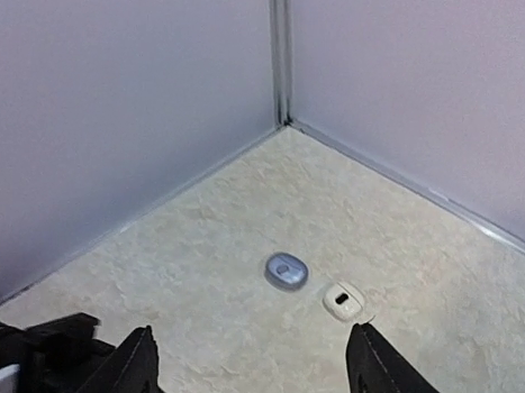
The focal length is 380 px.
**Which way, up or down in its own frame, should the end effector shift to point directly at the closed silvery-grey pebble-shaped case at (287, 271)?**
down

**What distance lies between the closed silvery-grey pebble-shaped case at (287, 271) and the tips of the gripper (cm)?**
~44.3 centimeters

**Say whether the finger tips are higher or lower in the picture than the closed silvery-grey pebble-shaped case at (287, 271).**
lower

